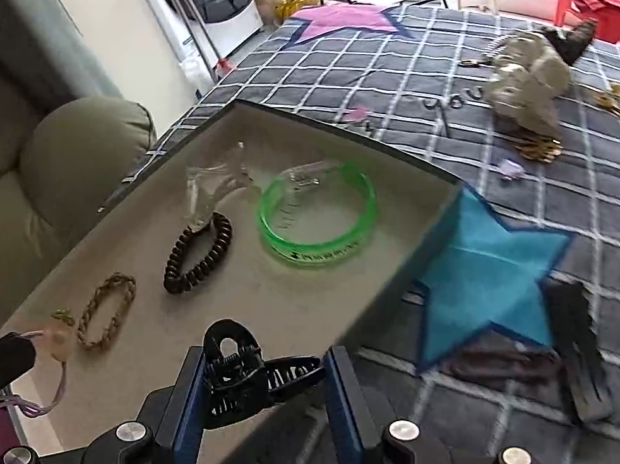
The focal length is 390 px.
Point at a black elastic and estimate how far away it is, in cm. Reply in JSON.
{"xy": [175, 282], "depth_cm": 24.5}
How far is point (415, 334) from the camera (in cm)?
19.2
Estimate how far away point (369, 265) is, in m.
0.22
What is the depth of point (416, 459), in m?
0.07
